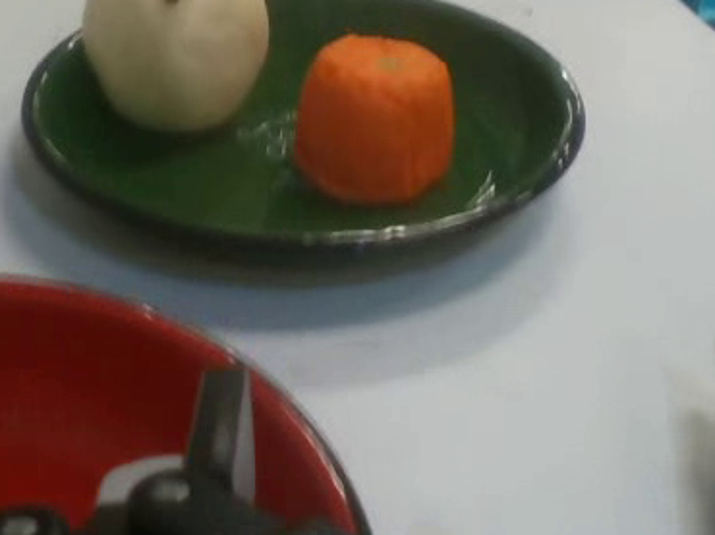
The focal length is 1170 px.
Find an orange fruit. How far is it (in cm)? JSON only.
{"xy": [375, 120], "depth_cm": 43.9}
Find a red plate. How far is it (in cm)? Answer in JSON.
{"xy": [33, 396], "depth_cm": 34.9}
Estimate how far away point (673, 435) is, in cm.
36.1
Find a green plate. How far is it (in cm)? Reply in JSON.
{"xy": [518, 138], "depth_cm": 48.5}
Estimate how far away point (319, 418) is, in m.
0.363
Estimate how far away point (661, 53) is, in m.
0.591
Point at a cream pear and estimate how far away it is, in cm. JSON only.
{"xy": [174, 22], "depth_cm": 45.7}
